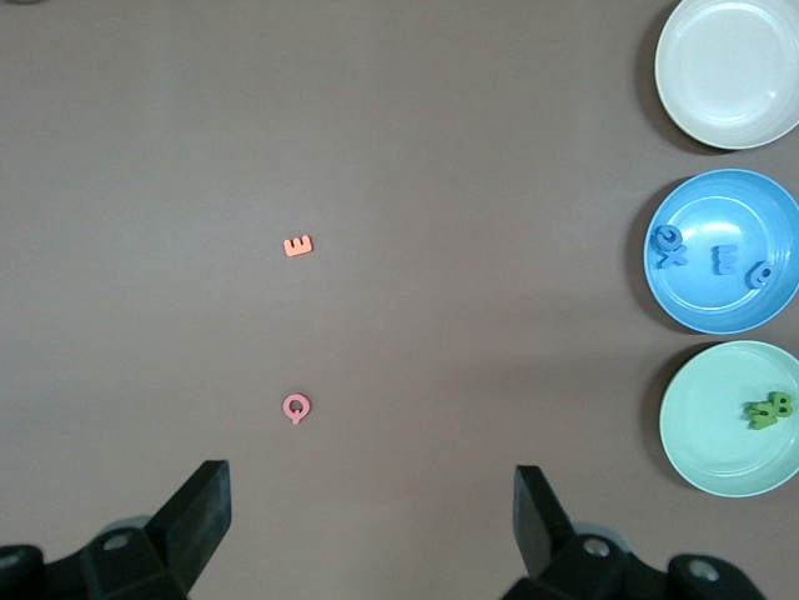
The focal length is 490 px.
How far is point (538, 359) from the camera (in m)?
0.614
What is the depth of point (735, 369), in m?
0.605
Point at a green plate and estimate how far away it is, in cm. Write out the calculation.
Position in the image: (728, 459)
Opposite edges: (729, 343), (729, 496)
Size in the image = 496 - 343 = 153 px
True size ≈ 19.6 cm
Distance from the camera = focal length × true size / size in the image = 490 × 19.6 / 153 = 62.8 cm
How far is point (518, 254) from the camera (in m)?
0.603
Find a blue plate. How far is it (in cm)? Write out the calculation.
Position in the image: (722, 236)
Opposite edges: (721, 170), (721, 333)
Size in the image = 333 - 170 = 163 px
True size ≈ 19.6 cm
Distance from the camera = focal length × true size / size in the image = 490 × 19.6 / 163 = 58.9 cm
